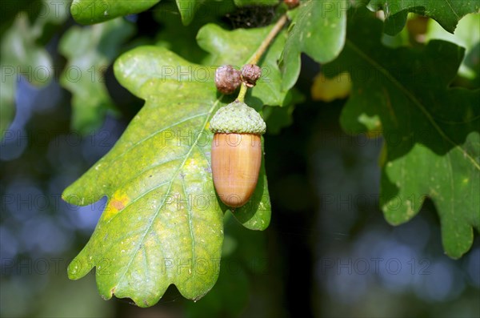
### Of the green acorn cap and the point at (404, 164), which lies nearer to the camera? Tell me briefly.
Pretty sure it's the green acorn cap.

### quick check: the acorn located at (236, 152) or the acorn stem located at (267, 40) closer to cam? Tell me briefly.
The acorn is nearer.

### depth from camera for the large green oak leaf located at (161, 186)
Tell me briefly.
Close to 24.3cm.

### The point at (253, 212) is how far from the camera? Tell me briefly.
The point at (253, 212) sits about 24.6cm away.

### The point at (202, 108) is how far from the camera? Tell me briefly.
About 26.1cm from the camera.

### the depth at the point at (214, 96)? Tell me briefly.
The depth is 26.4cm.

